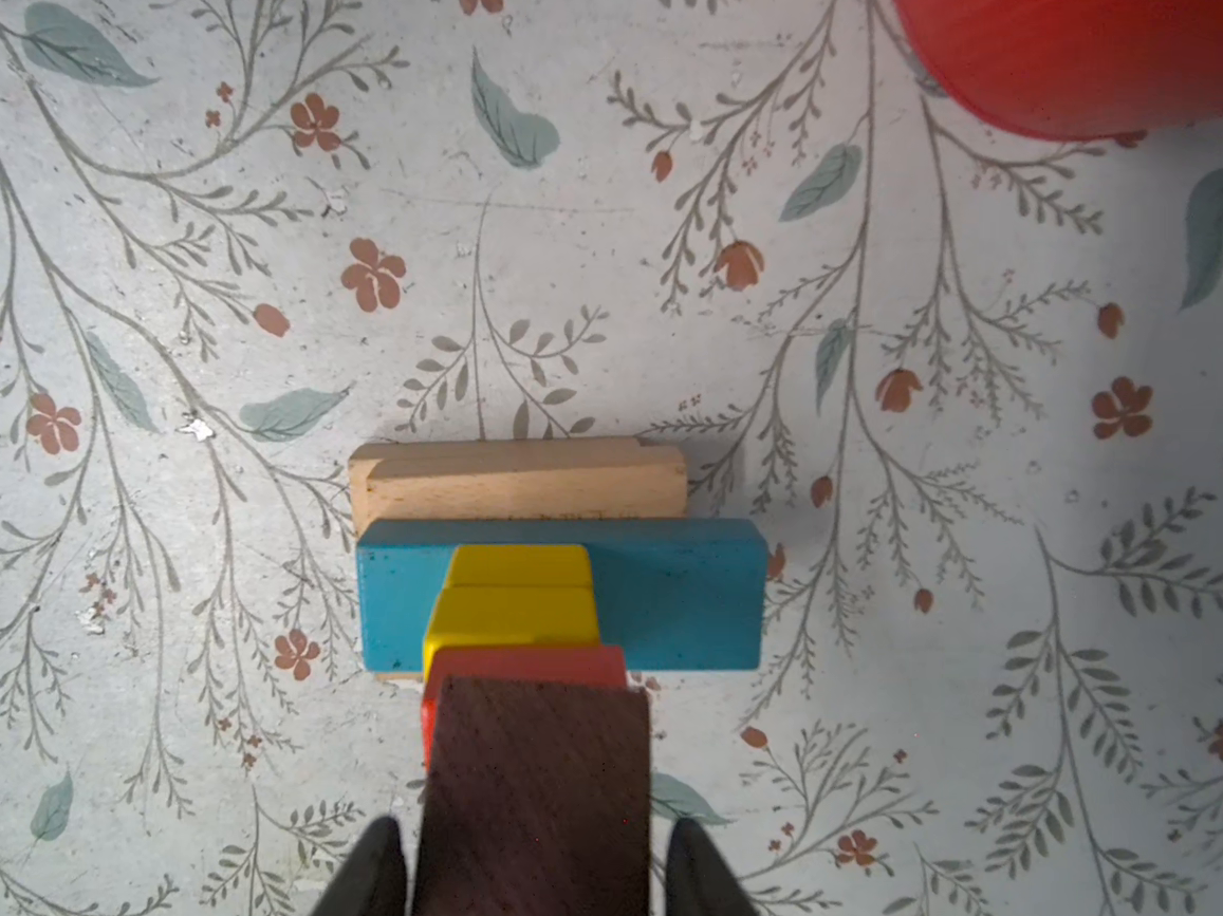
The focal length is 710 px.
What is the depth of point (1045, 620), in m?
0.20
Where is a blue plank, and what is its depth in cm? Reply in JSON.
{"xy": [674, 569], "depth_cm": 15.5}
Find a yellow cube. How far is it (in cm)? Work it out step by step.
Pixel: (478, 614)
Edge pixels: (427, 631), (593, 602)
Apparent size = √((593 - 427)² + (631 - 602)²) = 169 px
Physical size ≈ 3.0 cm
Distance = focal length × physical size / apparent size = 710 × 3.0 / 169 = 12.6 cm
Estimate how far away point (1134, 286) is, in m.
0.18
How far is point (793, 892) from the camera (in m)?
0.23
